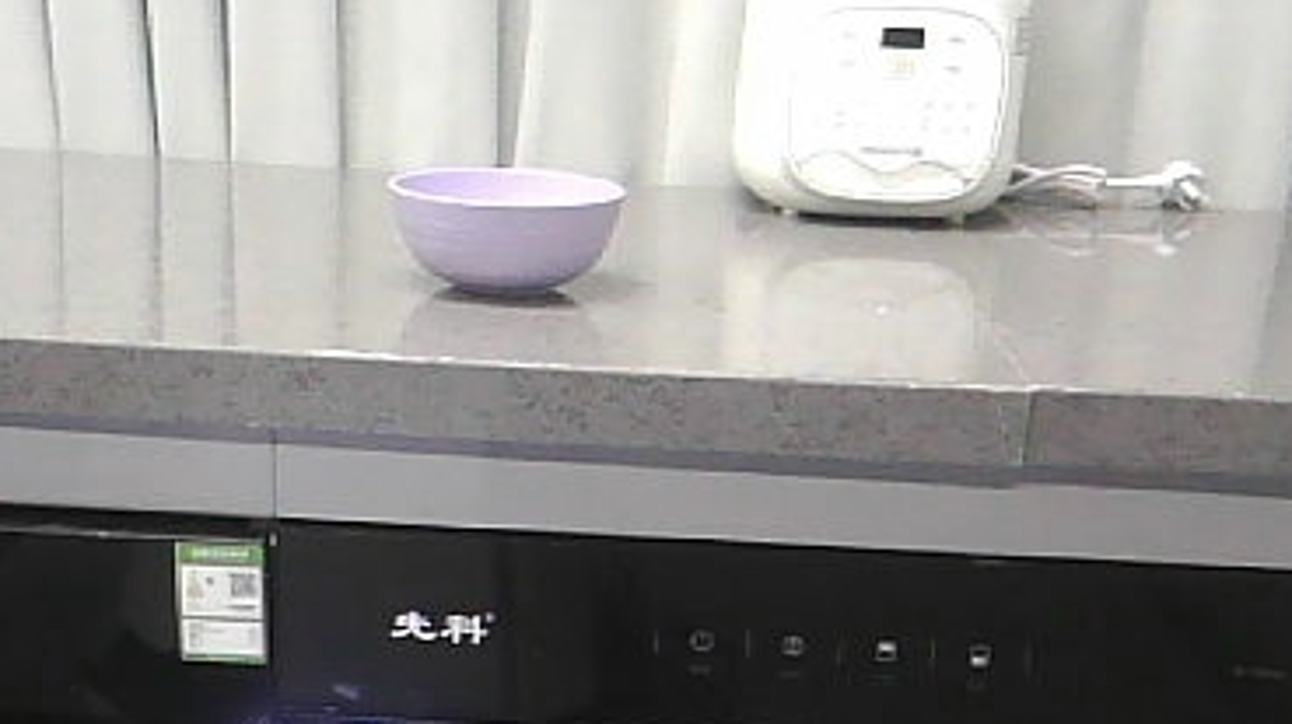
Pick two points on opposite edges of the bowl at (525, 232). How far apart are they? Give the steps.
True size ≈ 11.7 cm
Opposite edges: (400, 232), (614, 232)
Apparent size = 614 - 400 = 214 px
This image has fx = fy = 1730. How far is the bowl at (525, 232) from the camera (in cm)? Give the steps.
Distance = focal length · true size / apparent size = 1730 · 11.7 / 214 = 94.6 cm
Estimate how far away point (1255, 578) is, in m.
0.859
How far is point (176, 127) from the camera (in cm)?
142.0
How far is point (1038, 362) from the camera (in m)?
0.865
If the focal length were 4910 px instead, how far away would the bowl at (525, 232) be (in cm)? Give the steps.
Distance = focal length · true size / apparent size = 4910 · 11.7 / 214 = 268.4 cm
